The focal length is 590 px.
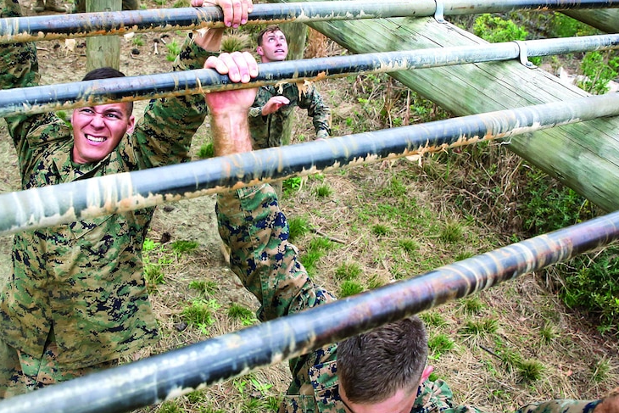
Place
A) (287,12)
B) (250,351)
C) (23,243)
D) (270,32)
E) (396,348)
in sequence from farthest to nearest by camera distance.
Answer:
(270,32) > (23,243) > (287,12) > (396,348) > (250,351)

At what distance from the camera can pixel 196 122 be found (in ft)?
8.49

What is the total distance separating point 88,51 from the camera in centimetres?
543

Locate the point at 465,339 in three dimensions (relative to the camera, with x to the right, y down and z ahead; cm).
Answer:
(128, 109, 486)

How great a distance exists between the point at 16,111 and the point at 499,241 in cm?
502

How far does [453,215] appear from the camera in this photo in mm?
6035

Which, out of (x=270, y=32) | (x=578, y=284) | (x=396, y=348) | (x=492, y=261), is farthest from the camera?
(x=578, y=284)

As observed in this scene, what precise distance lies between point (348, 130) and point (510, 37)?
76.1 inches

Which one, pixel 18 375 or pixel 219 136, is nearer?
pixel 219 136

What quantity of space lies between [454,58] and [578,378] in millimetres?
3582

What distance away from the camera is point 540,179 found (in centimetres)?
592

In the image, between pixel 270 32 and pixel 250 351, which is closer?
pixel 250 351

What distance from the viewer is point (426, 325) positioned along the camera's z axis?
4.83 m

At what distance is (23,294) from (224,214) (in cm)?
127

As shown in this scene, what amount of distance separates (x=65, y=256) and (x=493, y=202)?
4.48 metres

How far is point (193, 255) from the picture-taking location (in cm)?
515

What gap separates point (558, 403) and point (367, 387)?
550 millimetres

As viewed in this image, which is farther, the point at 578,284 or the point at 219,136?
the point at 578,284

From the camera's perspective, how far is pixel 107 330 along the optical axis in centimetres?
289

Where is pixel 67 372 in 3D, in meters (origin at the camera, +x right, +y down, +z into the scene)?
(-1.22, 0.84, 2.94)

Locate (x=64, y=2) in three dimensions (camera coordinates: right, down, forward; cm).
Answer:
(-341, -284, 827)

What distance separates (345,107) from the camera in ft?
23.6

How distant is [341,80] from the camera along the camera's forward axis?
7.68 m
